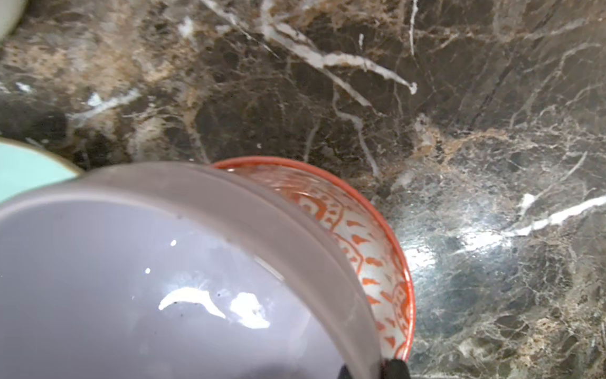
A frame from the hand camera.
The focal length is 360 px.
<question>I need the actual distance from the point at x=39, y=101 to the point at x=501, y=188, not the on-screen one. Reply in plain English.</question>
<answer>About 24.5 cm, straight-line.</answer>
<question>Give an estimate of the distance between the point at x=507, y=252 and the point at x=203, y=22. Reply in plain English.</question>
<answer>19.2 cm</answer>
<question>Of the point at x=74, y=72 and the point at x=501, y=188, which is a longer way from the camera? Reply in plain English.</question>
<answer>My answer is the point at x=74, y=72.</answer>
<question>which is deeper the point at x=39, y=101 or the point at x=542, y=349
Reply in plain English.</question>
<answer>the point at x=39, y=101</answer>
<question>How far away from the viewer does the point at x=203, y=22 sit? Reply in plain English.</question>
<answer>Looks like 18.7 cm.</answer>
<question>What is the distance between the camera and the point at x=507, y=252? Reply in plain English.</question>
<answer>Depth: 17.5 cm.</answer>
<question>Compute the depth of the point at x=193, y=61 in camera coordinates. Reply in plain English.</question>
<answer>It's 19.2 cm away.</answer>
